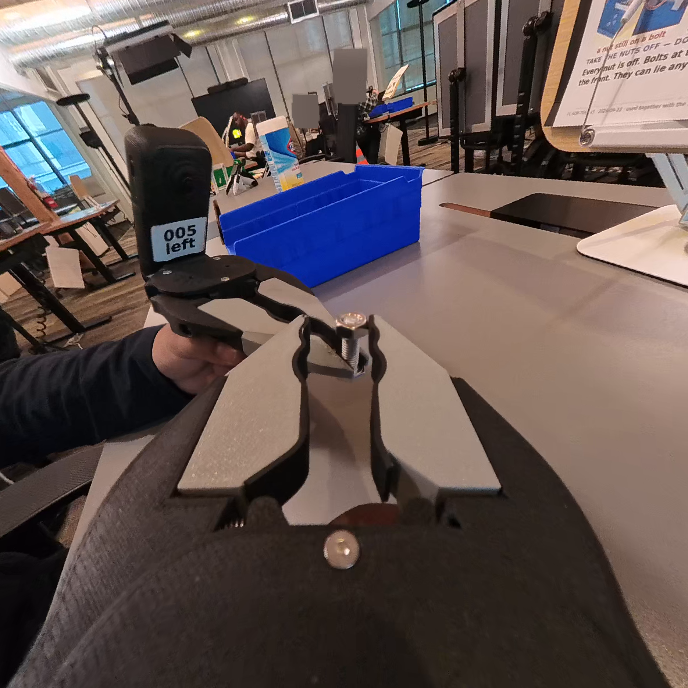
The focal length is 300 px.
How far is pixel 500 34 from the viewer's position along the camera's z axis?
74.6cm

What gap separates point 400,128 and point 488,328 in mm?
4887

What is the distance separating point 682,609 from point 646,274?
28.3cm

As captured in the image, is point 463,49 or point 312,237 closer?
point 312,237

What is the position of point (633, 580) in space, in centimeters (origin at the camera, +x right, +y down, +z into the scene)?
(13.0, 10.7, 13.4)

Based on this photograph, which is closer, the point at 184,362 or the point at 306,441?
the point at 306,441

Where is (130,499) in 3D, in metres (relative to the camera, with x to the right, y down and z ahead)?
(-0.044, 0.032, 0.060)

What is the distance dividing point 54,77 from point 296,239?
294.51 inches

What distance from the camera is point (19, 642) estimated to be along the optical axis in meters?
0.246

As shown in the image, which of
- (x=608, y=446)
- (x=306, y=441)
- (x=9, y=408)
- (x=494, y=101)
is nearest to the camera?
(x=306, y=441)

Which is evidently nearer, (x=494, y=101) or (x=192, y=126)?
(x=494, y=101)

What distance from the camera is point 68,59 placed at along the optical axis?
4.491 metres

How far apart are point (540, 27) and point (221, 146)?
56.10 inches

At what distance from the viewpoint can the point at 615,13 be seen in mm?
239

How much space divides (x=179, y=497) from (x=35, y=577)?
0.440 metres

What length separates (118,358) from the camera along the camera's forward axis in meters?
0.276

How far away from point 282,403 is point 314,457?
0.154 metres

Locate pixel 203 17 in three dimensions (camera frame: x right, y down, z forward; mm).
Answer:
(-2169, -5022, 4563)

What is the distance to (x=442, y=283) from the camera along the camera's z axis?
36.5cm

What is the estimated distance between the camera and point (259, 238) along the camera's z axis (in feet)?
1.192

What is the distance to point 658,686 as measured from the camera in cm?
4.0

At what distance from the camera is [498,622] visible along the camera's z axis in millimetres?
42

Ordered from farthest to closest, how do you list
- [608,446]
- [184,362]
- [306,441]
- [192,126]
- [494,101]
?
[192,126], [494,101], [184,362], [608,446], [306,441]
